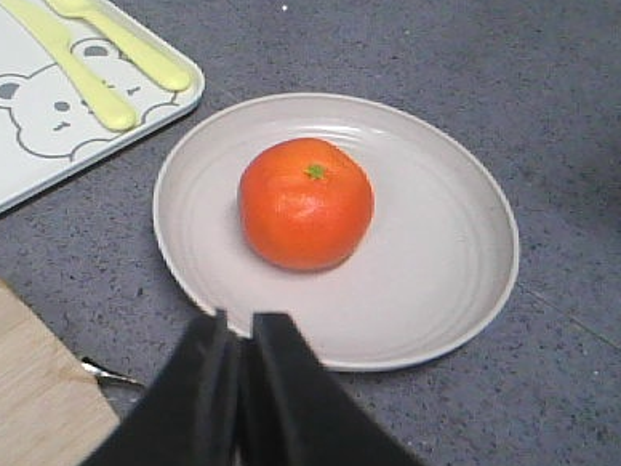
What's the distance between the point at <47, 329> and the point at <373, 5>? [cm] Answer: Estimated: 38.5 cm.
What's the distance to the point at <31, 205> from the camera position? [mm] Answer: Somewhere near 437 mm.
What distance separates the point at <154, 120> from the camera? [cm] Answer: Its depth is about 47.4 cm.
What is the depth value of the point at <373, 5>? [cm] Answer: That's 62.3 cm.
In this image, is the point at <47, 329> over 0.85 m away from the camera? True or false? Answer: false
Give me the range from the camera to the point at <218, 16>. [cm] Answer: Close to 58.7 cm.
